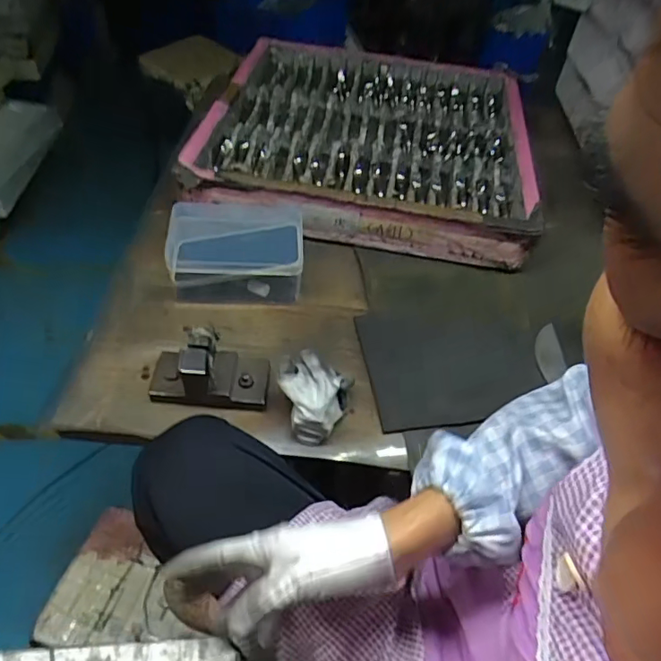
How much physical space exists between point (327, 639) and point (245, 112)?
920mm

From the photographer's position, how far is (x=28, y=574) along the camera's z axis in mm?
1395

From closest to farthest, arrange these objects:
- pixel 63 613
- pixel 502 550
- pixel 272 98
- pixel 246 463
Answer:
pixel 502 550
pixel 246 463
pixel 63 613
pixel 272 98

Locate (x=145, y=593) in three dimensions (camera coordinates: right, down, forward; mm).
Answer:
(-295, 420, 844)

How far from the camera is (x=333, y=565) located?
33.3cm

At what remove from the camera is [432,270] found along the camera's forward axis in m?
0.82

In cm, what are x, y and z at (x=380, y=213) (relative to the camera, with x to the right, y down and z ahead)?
(7.3, -17.2, 77.8)

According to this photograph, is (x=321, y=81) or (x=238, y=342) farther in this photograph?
(x=321, y=81)

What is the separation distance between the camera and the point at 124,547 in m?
0.89

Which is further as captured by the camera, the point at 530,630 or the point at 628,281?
the point at 628,281

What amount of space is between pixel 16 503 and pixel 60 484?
110 millimetres

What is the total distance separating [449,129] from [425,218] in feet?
1.19

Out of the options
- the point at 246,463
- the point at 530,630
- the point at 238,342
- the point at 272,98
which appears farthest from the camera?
the point at 272,98

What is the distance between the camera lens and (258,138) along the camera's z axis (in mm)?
929

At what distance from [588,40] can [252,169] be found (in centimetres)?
76.7

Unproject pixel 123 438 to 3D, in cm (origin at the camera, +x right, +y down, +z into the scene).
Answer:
(-23.3, 12.2, 59.5)

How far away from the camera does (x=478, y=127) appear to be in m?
1.03

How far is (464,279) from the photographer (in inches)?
31.95

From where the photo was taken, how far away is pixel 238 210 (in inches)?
30.38

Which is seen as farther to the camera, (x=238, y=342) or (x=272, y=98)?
(x=272, y=98)

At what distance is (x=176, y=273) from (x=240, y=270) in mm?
81

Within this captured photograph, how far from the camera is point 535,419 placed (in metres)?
0.43

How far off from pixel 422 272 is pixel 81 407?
1.656ft
